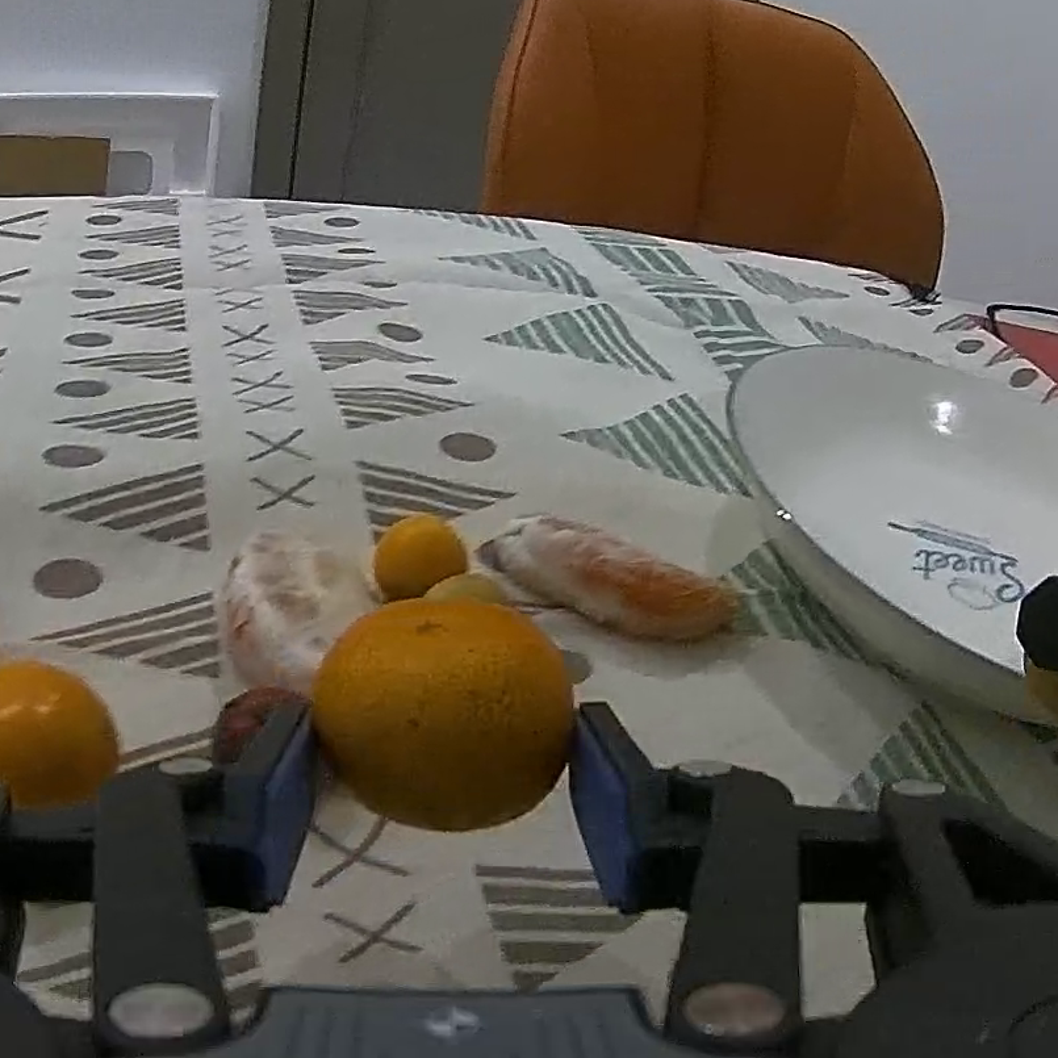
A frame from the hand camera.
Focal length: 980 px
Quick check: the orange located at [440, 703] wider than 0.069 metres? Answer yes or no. No.
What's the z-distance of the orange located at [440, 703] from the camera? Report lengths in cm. Approx. 13.4 centimetres.
